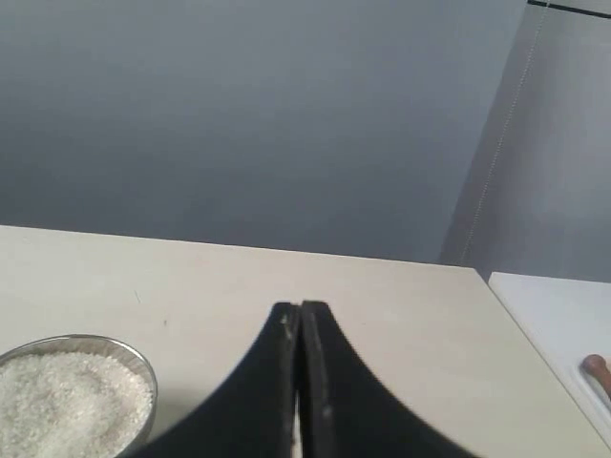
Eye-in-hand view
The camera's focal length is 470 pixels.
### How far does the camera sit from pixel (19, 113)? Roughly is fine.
Around 820 mm

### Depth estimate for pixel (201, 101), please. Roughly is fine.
Around 847 mm

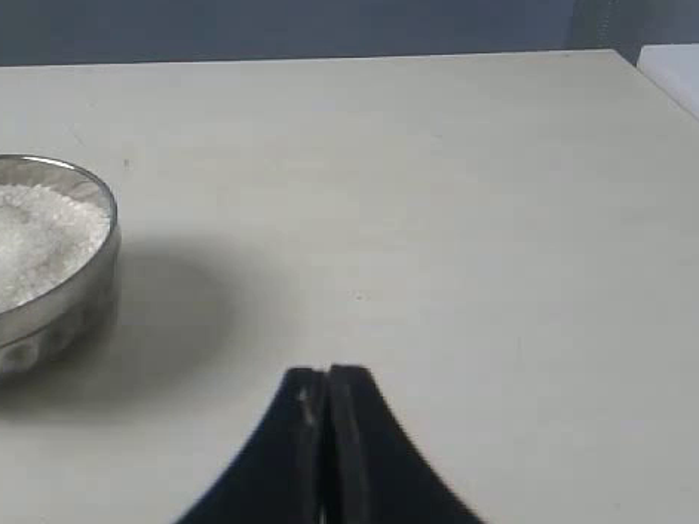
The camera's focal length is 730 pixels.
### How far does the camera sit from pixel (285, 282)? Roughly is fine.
Around 415 mm

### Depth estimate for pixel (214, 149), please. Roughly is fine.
Around 531 mm

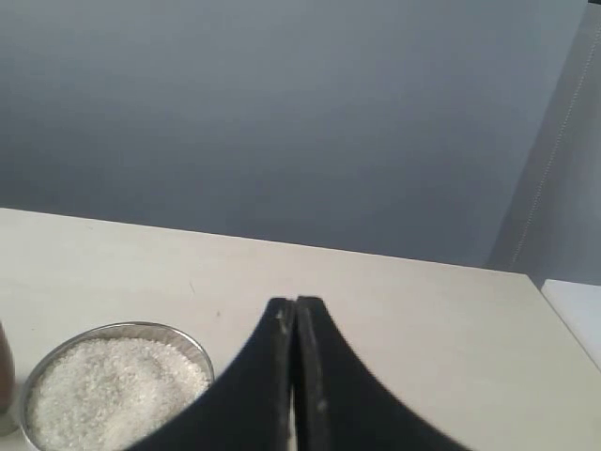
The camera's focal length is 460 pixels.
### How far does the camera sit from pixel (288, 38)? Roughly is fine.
Around 813 mm

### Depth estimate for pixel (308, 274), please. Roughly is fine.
Around 635 mm

